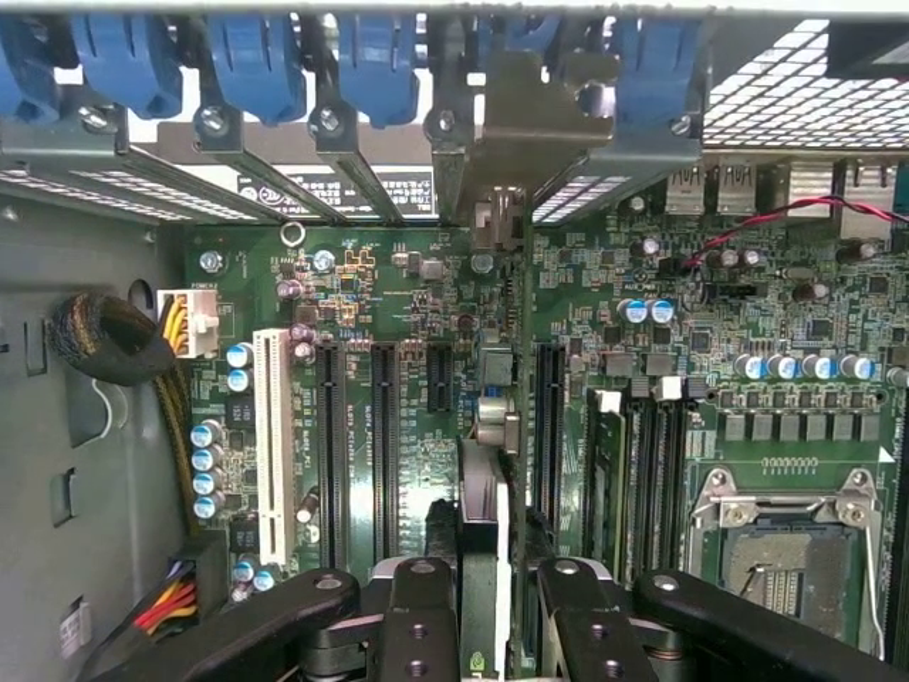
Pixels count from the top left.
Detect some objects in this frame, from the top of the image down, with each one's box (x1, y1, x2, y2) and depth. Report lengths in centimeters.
1. blue plastic clip: [71, 13, 183, 119]; 8.3 cm
2. blue plastic clip: [207, 14, 307, 126]; 8.2 cm
3. blue plastic clip: [338, 16, 419, 128]; 8.5 cm
4. blue plastic clip: [609, 18, 700, 129]; 8.2 cm
5. red and black wire: [683, 195, 909, 269]; 18.6 cm
6. green computer motherboard: [186, 213, 909, 651]; 20.7 cm
7. white power connector: [156, 288, 219, 358]; 18.8 cm
8. blue silver capacitor: [648, 298, 675, 324]; 20.0 cm
9. blue silver capacitor: [618, 298, 648, 324]; 20.0 cm
10. white expansion slot: [253, 330, 295, 565]; 19.9 cm
11. black expansion slot: [371, 342, 401, 563]; 20.3 cm
12. black expansion slot: [315, 342, 349, 570]; 20.1 cm
13. black expansion slot: [426, 342, 453, 413]; 20.3 cm
14. black expansion slot: [534, 344, 565, 534]; 20.5 cm
15. blue silver capacitor: [190, 419, 223, 448]; 20.4 cm
16. blue silver capacitor: [190, 445, 223, 472]; 20.4 cm
17. blue silver capacitor: [193, 492, 226, 520]; 20.6 cm

